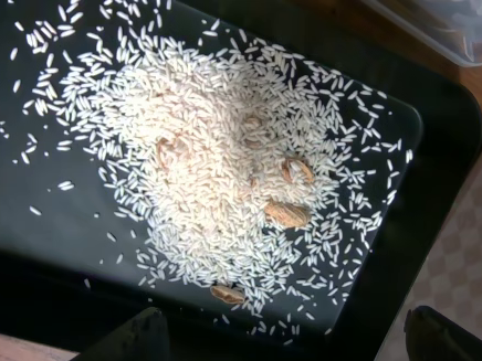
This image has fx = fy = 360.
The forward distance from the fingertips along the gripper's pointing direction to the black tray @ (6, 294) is 7.1 cm.
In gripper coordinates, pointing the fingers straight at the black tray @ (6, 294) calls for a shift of 14.3 cm left and 5.2 cm down.
